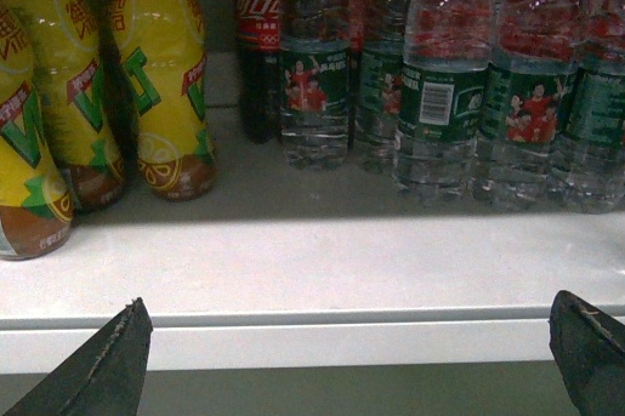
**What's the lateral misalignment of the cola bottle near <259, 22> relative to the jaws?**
0.047 metres left to line up with the cola bottle near <259, 22>.

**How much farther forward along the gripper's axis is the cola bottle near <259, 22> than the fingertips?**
About 0.412 metres, forward only.

